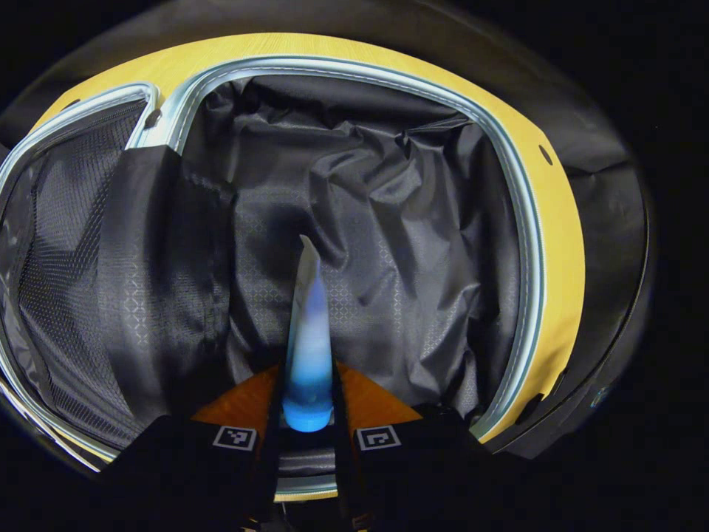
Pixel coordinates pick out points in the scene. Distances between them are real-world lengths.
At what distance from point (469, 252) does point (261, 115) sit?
0.187 m

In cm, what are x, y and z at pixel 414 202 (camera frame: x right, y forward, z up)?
(4.4, 15.8, 5.0)

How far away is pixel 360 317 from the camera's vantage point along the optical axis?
5.49 inches

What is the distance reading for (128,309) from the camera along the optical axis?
50mm

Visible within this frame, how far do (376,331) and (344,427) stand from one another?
79 millimetres

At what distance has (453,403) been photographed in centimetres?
15.5

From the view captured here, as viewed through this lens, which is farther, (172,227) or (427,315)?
(427,315)

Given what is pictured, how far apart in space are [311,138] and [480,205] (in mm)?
131

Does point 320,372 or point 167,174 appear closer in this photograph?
point 167,174

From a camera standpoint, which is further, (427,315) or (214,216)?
(427,315)

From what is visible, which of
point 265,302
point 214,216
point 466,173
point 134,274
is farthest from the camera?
point 466,173

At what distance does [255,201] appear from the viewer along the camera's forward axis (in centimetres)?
12.0

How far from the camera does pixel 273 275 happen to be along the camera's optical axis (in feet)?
0.396

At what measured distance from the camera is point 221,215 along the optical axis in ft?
0.342

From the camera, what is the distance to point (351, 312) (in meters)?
0.137

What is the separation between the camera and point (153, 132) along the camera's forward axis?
0.054m

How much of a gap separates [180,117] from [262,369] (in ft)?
0.509

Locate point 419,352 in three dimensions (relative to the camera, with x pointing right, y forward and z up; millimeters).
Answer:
(50, 158, -71)

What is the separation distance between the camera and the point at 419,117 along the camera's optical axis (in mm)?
139

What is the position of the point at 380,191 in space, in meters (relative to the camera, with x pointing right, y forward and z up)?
(0.019, 0.148, 0.056)

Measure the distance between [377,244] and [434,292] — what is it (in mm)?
58

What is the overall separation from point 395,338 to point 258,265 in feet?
0.334

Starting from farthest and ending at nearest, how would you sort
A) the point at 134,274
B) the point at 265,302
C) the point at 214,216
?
the point at 265,302
the point at 214,216
the point at 134,274
